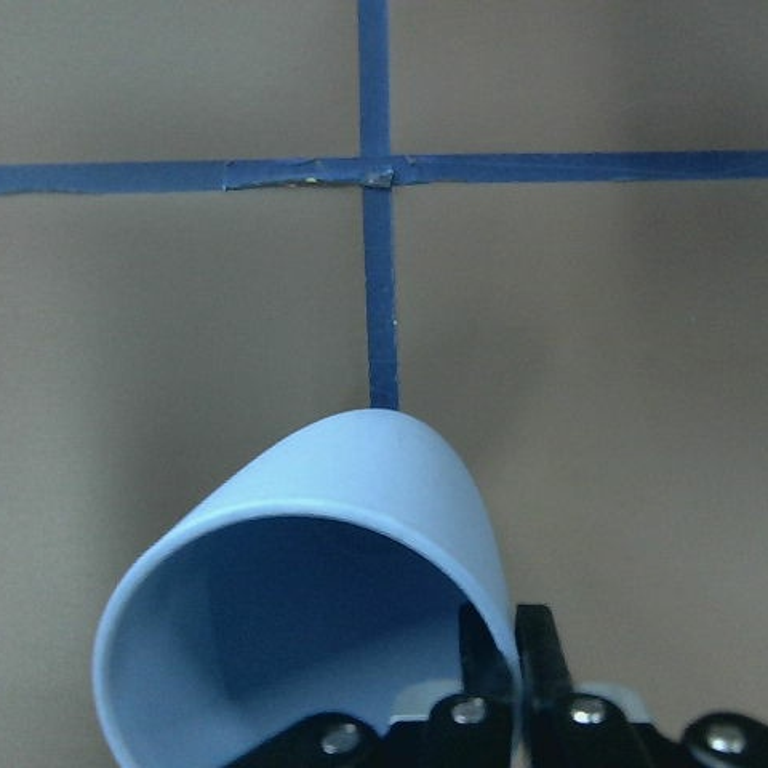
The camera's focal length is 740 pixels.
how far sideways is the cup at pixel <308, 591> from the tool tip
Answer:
Estimate: 5.5 cm to the left.
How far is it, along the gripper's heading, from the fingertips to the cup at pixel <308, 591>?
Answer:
The cup at pixel <308, 591> is 6.2 cm ahead.
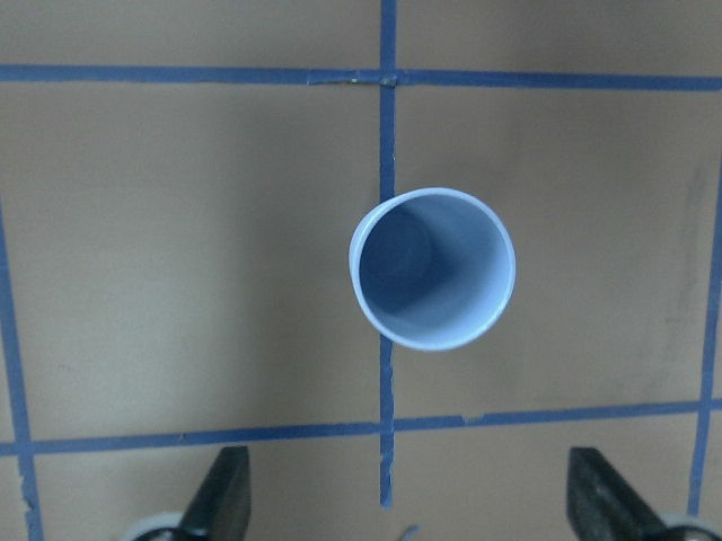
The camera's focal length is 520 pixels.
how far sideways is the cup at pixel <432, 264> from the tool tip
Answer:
Estimate: 3.7 cm to the right.
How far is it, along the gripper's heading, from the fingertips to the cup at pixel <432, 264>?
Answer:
The cup at pixel <432, 264> is 23.4 cm ahead.
